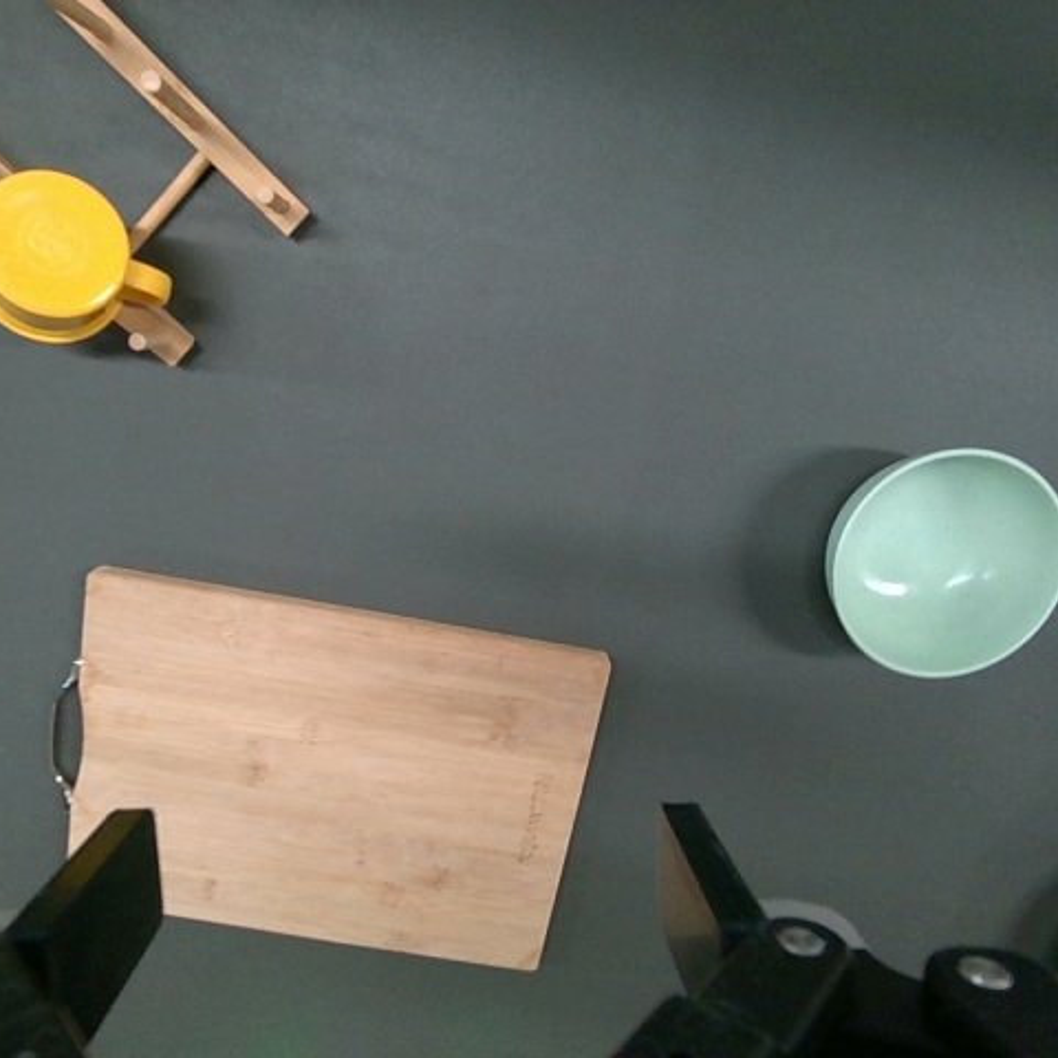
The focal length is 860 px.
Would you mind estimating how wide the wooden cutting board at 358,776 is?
32.4 cm.
